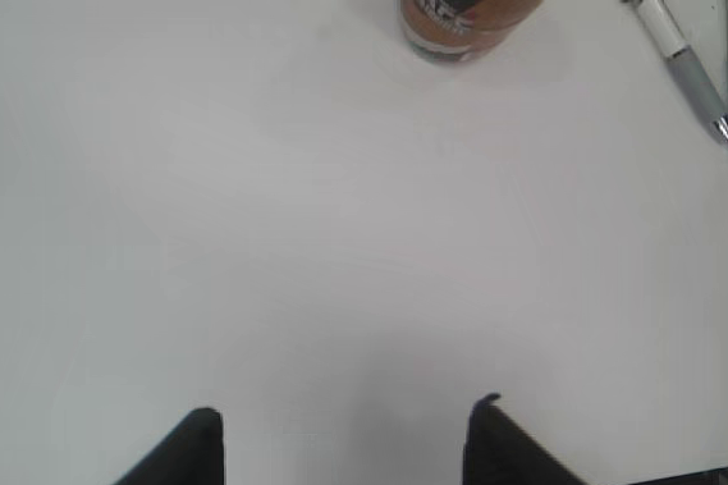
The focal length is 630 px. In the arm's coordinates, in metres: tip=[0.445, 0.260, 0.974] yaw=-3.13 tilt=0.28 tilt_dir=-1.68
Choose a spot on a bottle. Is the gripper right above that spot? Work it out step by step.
Bottle: pixel (454, 31)
Going straight down, the gripper lands at: (325, 309)
Offset right in the picture ≈ 0.054 m
Offset up in the picture ≈ 0.127 m
Picture right, in the arm's axes = (cos(yaw), sin(yaw)) = (cos(-3.13), sin(-3.13)) = (-1.000, -0.012)
Picture up, in the arm's axes = (-sin(yaw), cos(yaw)) = (0.012, -1.000)
Move = offset right × picture right + offset up × picture up = 0.054 × (-1.000, -0.012) + 0.127 × (0.012, -1.000) = (-0.052, -0.128) m
Target = tip + move = (0.445, 0.260) + (-0.052, -0.128) = (0.393, 0.132) m
Distance to move = √((-0.052)² + (-0.128)²) = 0.138 m
Lined up (within 0.02 m)? 0.138 ≥ 0.02, so no
